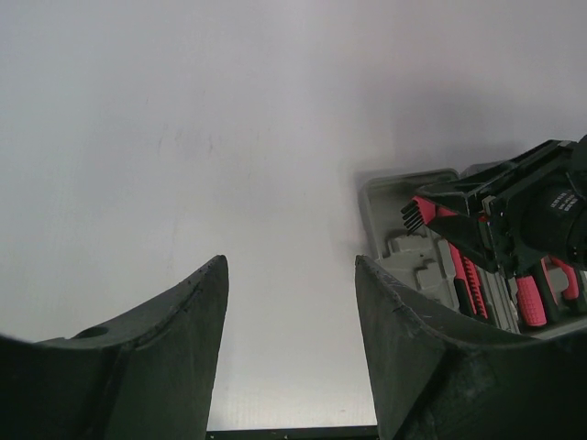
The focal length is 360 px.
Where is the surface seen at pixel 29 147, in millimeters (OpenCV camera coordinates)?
(-241, -67, 319)

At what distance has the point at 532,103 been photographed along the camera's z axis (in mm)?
474

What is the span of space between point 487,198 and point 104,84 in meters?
0.363

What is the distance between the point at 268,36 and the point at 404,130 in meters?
0.189

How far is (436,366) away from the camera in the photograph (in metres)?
0.066

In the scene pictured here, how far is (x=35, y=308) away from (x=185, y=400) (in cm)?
28.1

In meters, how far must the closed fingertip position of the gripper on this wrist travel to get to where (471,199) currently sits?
0.199

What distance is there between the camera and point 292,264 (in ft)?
1.164

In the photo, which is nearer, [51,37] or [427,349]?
[427,349]

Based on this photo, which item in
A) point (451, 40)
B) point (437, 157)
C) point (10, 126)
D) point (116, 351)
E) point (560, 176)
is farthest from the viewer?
point (451, 40)

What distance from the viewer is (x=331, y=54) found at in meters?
0.415

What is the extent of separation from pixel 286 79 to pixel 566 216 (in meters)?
0.292

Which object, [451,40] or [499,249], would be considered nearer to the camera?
[499,249]

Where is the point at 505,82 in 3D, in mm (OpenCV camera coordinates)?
(279, -185, 470)

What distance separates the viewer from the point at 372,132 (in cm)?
40.6

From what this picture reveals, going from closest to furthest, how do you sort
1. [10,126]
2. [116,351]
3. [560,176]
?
[116,351], [560,176], [10,126]

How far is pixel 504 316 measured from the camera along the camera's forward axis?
0.375 metres

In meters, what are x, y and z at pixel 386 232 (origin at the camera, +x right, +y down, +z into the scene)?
(0.096, 0.012, 0.379)

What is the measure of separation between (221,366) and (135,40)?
334 millimetres

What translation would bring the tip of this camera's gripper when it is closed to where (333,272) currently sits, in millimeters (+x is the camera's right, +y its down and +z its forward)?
(40, 34, 214)

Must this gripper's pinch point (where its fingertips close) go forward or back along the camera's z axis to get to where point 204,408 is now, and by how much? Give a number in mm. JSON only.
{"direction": "back", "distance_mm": 39}

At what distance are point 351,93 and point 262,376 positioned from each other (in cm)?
31.7

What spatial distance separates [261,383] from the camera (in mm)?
327

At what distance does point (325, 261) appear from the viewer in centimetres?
36.3

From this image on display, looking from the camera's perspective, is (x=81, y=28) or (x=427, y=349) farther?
(x=81, y=28)

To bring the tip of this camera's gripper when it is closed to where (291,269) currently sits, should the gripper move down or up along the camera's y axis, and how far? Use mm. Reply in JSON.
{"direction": "down", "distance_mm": 30}

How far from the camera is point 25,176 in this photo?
31.4 centimetres
